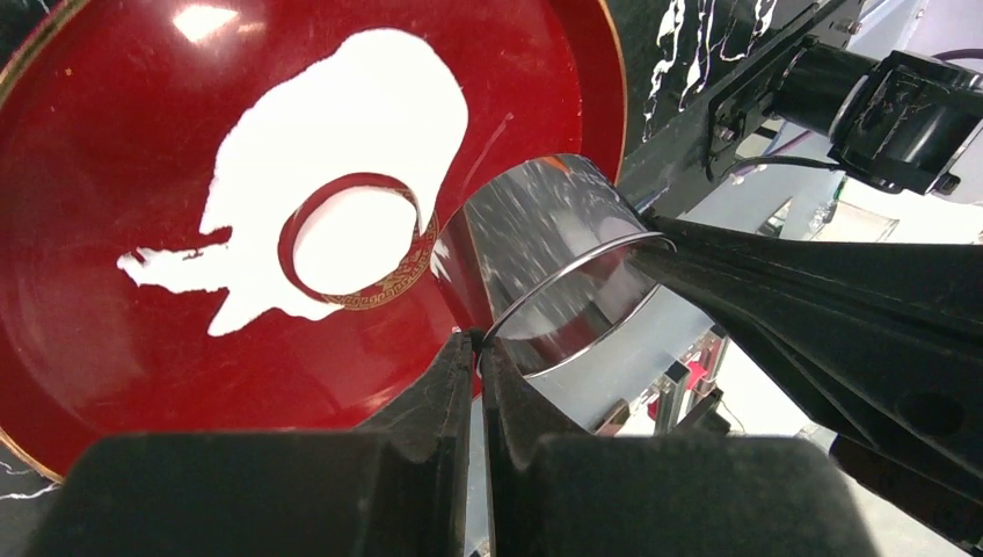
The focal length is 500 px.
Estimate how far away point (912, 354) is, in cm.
9.5
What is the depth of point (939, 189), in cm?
33.7
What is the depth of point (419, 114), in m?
0.217
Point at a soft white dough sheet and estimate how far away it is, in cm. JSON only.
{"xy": [348, 116], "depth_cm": 19.9}
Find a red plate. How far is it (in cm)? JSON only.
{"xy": [116, 383], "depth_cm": 20.6}
